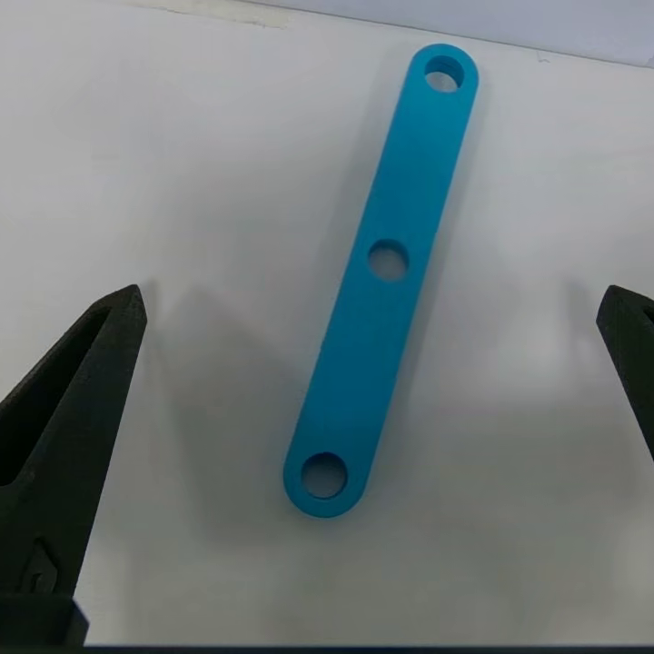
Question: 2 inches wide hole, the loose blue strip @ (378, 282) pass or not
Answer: yes

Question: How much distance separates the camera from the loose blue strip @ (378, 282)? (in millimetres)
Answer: It's about 139 millimetres away.

